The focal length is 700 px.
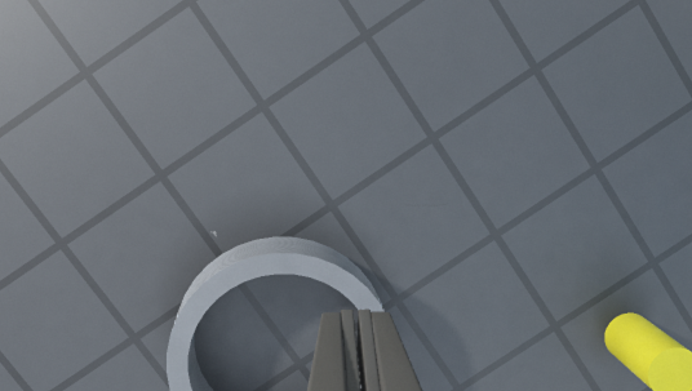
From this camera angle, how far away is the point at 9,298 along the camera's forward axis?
0.290 meters

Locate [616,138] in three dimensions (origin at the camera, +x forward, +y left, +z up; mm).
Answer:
(305, -115, 25)

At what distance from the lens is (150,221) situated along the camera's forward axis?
0.952 ft

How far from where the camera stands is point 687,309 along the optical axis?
0.325 meters

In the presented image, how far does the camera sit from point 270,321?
0.305 meters

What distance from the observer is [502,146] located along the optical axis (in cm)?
30.0

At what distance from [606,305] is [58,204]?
0.242 m

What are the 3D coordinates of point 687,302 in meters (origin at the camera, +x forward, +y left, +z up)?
(0.325, -0.152, -0.048)

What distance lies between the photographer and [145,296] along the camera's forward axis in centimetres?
29.7

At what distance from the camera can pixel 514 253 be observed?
12.24 inches

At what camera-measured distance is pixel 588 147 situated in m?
0.304
